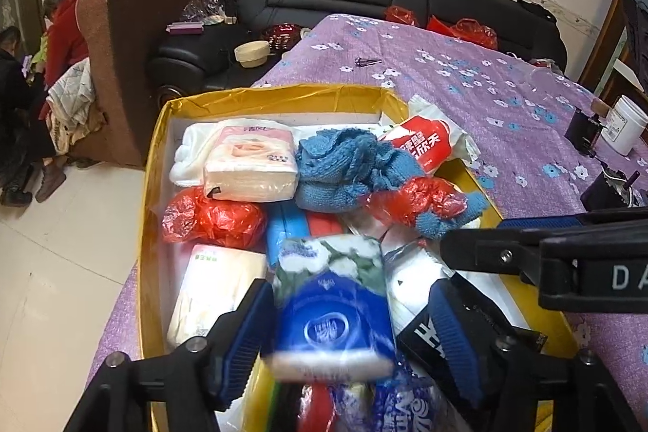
Is the blue cloth @ (343, 166) small enough across to fit a 0.03 meters opening? True or false?
False
If you measured the blue cloth @ (343, 166) with a tape, what would you get along its longest side (m)? Round it.
0.07 meters
Along the viewing direction, how far away is the blue cloth @ (343, 166) (m)? Round it.
0.17 meters
